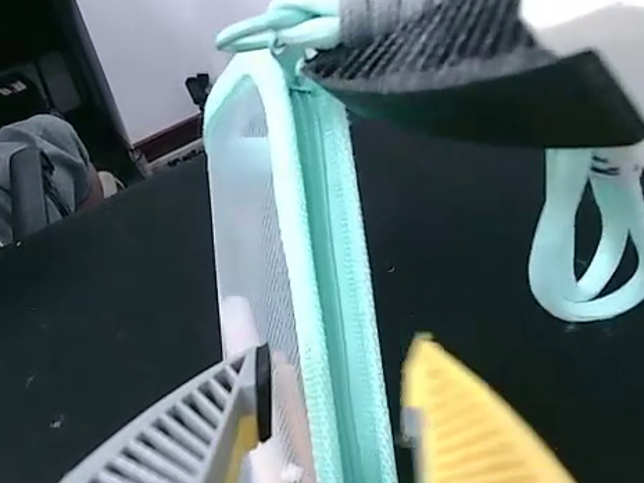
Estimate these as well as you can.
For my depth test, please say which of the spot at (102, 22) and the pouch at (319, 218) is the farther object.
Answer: The spot at (102, 22)
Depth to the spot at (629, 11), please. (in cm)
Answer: Approximately 8 cm
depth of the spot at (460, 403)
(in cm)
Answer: Approximately 11 cm
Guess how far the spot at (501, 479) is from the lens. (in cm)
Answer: Approximately 9 cm
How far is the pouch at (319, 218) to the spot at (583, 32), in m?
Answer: Approximately 0.07 m
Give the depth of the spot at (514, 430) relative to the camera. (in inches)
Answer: Approximately 4 in
